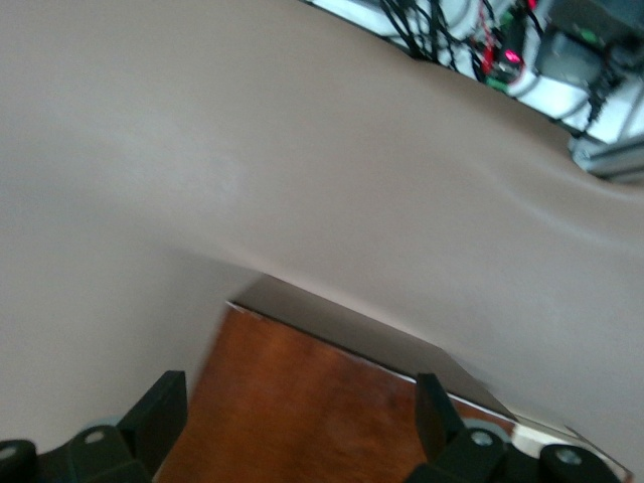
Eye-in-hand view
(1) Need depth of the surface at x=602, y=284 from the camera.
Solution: roughly 53.3 cm
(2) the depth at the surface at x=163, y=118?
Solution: roughly 51.7 cm
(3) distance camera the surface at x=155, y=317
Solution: roughly 52.4 cm
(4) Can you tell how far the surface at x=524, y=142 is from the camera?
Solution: roughly 52.5 cm
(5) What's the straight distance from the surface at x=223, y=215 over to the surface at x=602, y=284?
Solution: roughly 52.6 cm
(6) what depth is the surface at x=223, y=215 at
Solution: roughly 52.2 cm
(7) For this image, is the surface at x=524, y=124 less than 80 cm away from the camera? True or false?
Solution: true
